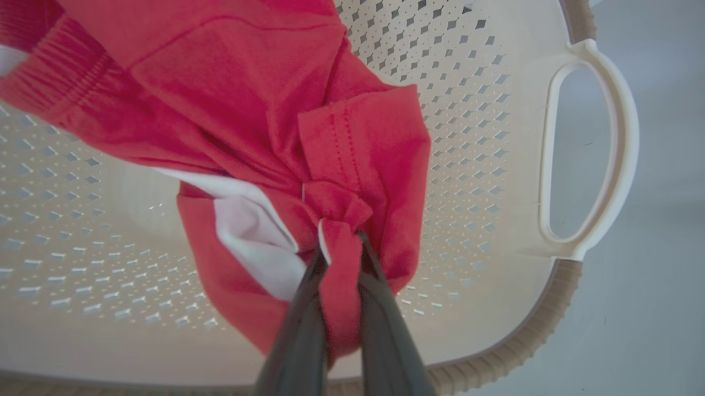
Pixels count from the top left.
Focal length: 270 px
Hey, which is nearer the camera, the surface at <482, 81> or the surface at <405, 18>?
The surface at <482, 81>.
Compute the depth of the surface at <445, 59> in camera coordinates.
~165 mm.
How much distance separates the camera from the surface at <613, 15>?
~454 mm.
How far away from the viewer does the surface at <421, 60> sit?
~178 mm.
